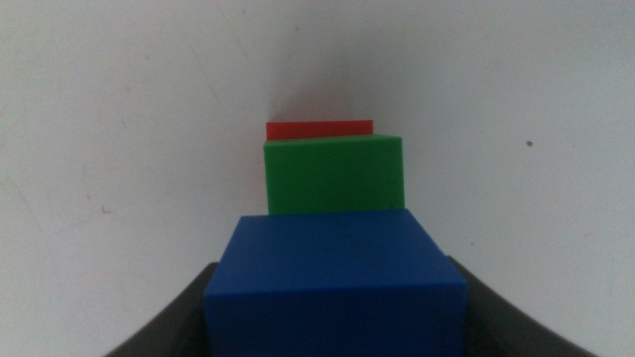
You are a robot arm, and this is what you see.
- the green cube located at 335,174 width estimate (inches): 1
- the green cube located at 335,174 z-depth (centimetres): 16
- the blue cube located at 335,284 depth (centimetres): 10
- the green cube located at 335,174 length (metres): 0.05
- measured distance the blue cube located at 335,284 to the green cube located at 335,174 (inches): 3
